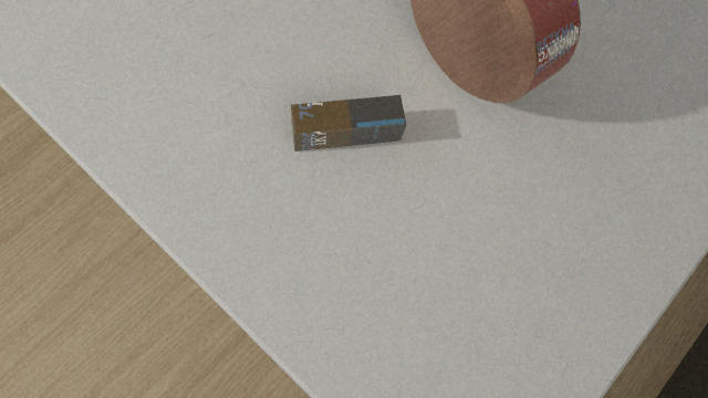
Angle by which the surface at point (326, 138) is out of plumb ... 0°
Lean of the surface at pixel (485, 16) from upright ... 0°
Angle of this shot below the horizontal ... 71°
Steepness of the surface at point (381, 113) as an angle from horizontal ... 0°
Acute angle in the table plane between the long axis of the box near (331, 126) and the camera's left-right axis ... 8°
